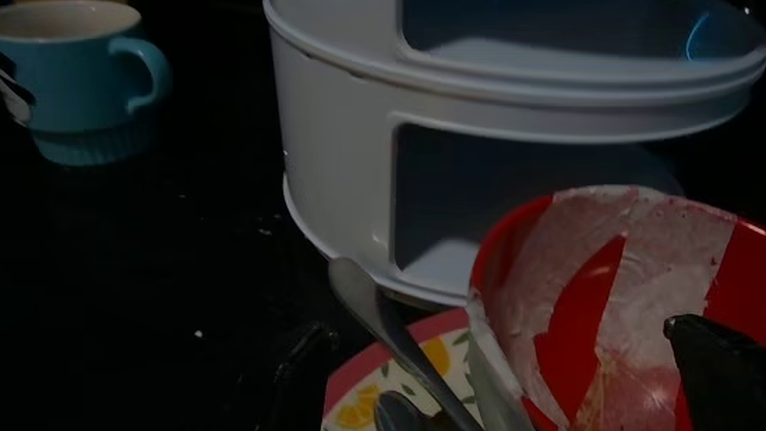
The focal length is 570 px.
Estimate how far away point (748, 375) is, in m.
0.08
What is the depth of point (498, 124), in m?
0.19
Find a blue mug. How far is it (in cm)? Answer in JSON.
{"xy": [78, 74], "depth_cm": 30.4}
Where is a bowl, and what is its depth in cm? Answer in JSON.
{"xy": [622, 332], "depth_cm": 22.3}
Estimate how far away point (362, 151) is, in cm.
21.6
